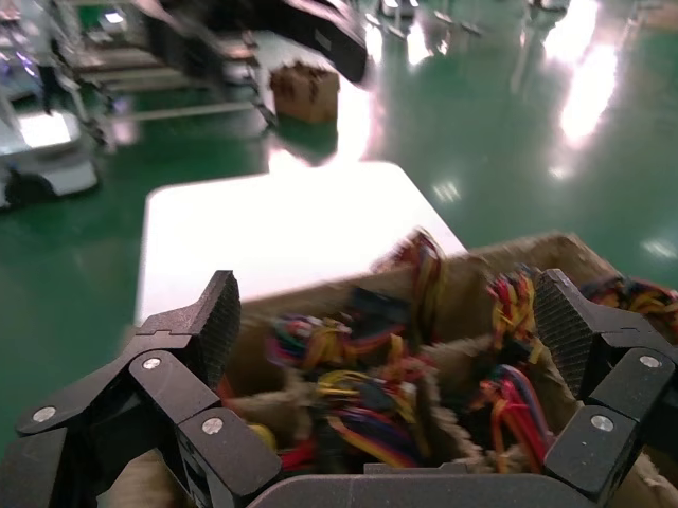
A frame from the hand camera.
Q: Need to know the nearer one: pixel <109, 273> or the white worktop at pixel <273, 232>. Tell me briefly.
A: I'd say the white worktop at pixel <273, 232>.
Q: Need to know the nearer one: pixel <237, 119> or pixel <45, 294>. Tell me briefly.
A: I'd say pixel <45, 294>.
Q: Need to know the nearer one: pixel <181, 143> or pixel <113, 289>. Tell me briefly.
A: I'd say pixel <113, 289>.
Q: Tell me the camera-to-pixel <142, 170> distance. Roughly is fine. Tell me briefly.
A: Pixel <142, 170> sits about 235 centimetres away.
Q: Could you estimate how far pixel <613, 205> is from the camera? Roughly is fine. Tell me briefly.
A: Looks like 204 centimetres.
